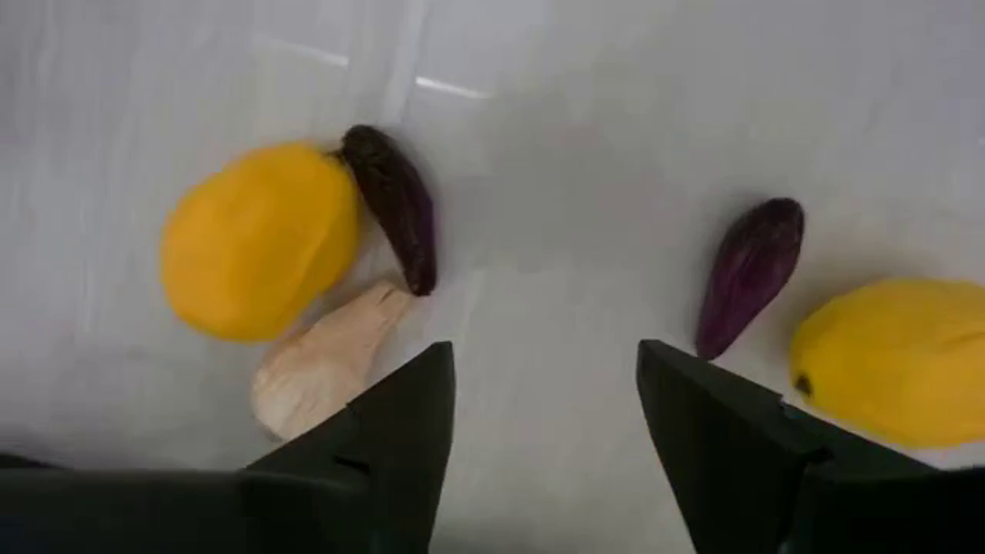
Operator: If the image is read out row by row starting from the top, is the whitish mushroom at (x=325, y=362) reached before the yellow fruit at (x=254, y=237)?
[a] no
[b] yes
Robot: a
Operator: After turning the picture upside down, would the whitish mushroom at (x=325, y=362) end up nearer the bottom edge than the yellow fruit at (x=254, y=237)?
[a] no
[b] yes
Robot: a
